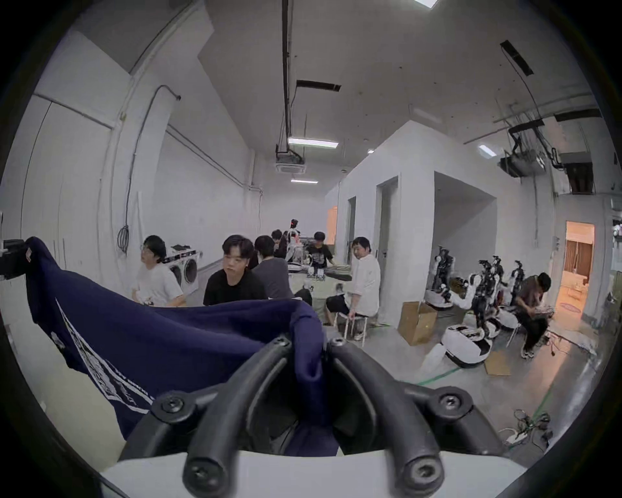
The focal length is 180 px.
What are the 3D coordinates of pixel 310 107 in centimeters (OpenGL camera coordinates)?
(-2.9, 456.1, -476.1)

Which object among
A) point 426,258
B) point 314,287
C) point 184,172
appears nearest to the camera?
point 426,258

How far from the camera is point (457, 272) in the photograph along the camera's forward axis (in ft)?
10.712

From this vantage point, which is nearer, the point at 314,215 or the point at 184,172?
the point at 184,172

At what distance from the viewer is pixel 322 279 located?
3134 mm

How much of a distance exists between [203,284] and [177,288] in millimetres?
2891

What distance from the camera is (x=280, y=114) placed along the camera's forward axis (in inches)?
202.65

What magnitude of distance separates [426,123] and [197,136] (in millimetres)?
6877

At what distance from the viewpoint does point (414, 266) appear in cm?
227.2

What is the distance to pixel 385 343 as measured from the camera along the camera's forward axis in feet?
6.680

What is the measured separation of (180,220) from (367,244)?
397.0cm

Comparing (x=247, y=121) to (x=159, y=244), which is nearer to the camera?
(x=159, y=244)

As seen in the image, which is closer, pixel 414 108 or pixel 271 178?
pixel 414 108

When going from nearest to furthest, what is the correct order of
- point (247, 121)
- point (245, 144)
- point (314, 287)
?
point (314, 287), point (247, 121), point (245, 144)

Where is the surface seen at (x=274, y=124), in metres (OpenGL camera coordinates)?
(-1.388, 4.690, -5.830)

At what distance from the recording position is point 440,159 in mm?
2092

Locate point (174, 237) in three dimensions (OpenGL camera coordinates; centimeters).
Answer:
(-300.7, 26.6, -331.7)

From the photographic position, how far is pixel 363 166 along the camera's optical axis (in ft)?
12.840

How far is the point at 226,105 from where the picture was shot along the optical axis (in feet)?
14.300

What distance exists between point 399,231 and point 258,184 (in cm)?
769.5

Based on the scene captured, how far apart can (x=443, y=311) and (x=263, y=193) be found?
843.0cm

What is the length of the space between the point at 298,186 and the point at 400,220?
6734mm

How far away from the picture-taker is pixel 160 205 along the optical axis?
8.901 feet
